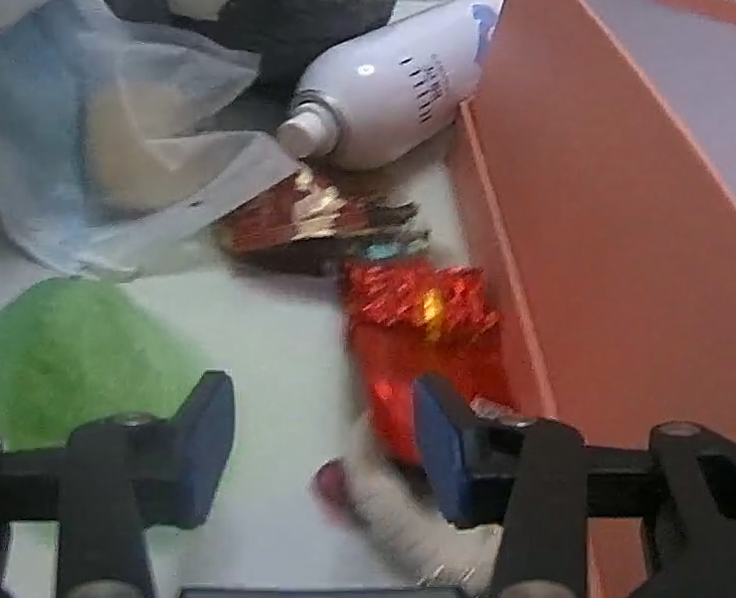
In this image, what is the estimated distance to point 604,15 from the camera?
315 mm

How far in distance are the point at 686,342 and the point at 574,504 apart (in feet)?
0.307

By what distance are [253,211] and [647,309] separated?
0.155 m

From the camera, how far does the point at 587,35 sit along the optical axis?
0.741ft

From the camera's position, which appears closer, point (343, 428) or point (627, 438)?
point (627, 438)

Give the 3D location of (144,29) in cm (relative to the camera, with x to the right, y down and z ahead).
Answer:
(-8.7, -10.5, 26.6)

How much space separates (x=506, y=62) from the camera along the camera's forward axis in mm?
303

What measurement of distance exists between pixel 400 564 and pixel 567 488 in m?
0.133

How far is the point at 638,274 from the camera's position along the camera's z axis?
18.1 centimetres

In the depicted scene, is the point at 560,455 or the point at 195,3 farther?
the point at 195,3

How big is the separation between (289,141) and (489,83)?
96mm

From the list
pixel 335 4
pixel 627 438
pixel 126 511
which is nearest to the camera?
pixel 126 511

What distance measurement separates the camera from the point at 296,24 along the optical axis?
308 millimetres

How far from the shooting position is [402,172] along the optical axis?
35.0 centimetres

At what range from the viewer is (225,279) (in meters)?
0.271

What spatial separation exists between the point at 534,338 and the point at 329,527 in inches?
3.50

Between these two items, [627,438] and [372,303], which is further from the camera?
[372,303]

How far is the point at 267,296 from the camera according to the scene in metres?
0.271

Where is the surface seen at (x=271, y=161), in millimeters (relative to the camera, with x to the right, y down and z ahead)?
(-37, -52, 276)

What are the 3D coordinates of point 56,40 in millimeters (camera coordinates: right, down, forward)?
(-120, -98, 253)

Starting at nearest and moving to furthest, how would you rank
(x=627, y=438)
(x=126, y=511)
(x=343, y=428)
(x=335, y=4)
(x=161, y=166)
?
(x=126, y=511) → (x=627, y=438) → (x=343, y=428) → (x=161, y=166) → (x=335, y=4)

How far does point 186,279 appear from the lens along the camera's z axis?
0.267 metres
